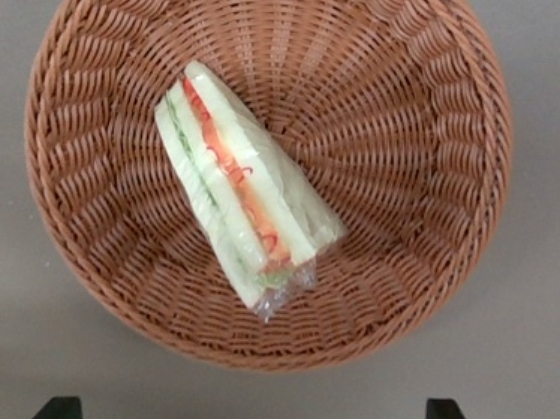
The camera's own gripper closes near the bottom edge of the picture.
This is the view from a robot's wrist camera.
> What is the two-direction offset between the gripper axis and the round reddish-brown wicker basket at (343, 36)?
Right: 0.039 metres, up: 0.132 metres.
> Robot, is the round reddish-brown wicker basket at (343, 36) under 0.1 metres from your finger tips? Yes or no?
No.
